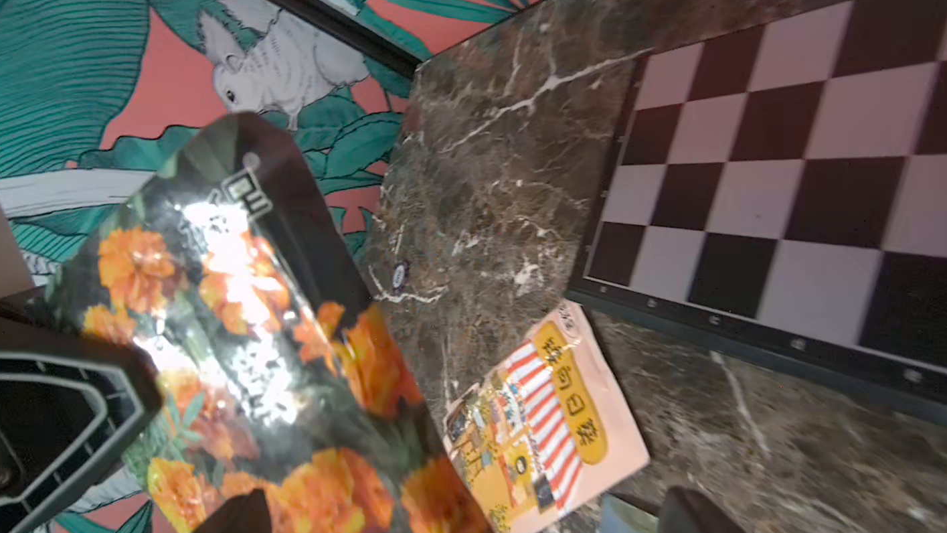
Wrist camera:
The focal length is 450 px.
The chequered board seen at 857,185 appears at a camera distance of 0.164 metres.
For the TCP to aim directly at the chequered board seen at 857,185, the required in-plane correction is 0.146 metres to the right and 0.037 metres up.
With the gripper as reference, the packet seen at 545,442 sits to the right.
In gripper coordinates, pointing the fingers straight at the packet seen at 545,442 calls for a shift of 0.056 metres to the right and 0.142 metres down.
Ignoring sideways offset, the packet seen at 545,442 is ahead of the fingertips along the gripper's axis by 0.151 metres.
